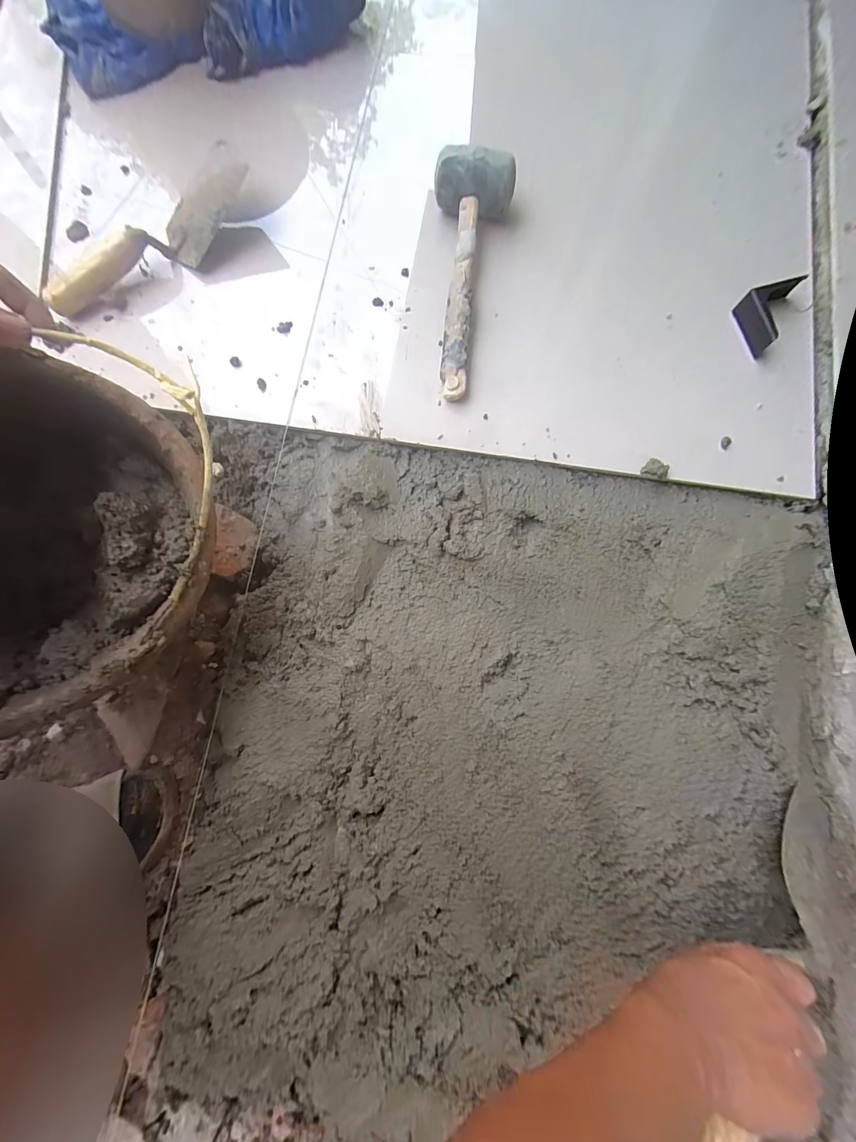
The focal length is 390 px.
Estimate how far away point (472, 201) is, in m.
0.422
